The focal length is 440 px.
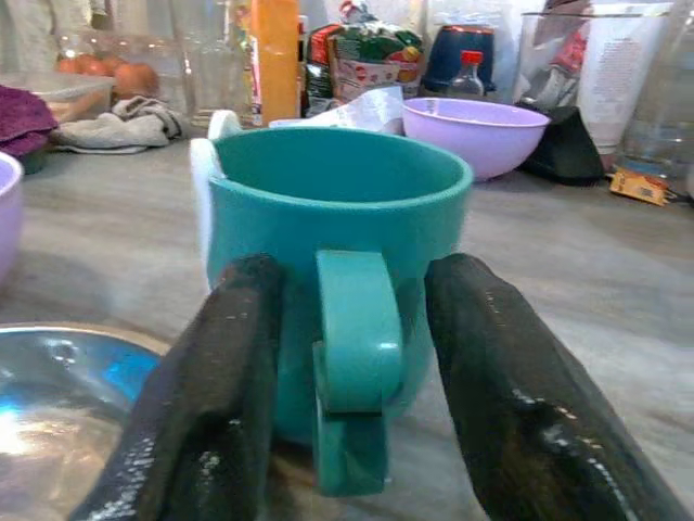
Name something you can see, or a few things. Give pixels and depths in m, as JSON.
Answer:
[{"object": "teal mug", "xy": [337, 262], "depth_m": 0.099}]

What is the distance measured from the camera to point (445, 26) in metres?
0.523

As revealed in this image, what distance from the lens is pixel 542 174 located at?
0.455 m

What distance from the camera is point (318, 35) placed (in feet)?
1.636

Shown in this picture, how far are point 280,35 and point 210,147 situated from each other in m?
0.395

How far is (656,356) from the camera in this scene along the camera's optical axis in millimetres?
206

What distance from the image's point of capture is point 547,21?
48.1cm

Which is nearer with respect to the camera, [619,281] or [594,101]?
[619,281]

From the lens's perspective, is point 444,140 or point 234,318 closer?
point 234,318

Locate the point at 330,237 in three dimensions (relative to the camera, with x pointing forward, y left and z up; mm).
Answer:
(103, 4, 4)

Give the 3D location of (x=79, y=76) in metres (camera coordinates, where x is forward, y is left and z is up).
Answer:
(0.591, 0.362, 0.236)

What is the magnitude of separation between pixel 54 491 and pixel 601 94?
52.6 cm

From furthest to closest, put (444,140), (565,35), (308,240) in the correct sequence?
1. (565,35)
2. (444,140)
3. (308,240)

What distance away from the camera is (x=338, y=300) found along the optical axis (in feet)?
0.287

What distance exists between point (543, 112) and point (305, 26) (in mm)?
298

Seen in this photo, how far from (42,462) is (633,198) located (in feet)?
1.554

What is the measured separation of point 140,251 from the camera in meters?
0.270

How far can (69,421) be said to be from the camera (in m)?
0.139
